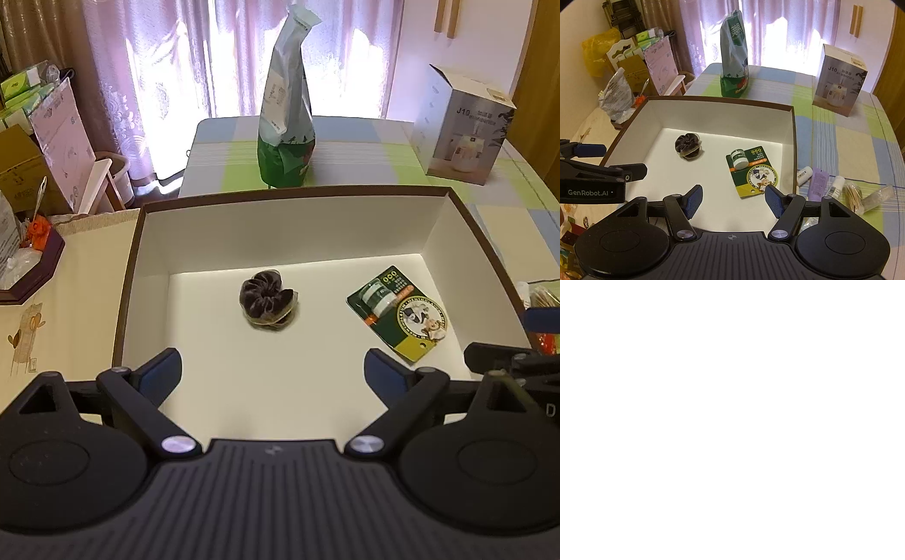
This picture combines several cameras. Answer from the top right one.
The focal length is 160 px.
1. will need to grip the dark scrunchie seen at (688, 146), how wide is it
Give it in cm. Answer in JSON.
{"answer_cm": 6}
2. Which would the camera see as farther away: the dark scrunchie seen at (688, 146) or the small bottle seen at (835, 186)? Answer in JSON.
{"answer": "dark scrunchie"}
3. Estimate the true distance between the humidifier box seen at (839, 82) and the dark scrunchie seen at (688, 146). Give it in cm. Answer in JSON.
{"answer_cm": 44}
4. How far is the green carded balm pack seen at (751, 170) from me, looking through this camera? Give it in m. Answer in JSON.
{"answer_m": 0.34}
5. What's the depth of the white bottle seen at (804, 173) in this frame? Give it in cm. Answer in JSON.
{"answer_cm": 31}
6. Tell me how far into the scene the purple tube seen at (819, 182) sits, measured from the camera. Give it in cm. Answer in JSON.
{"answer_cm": 30}
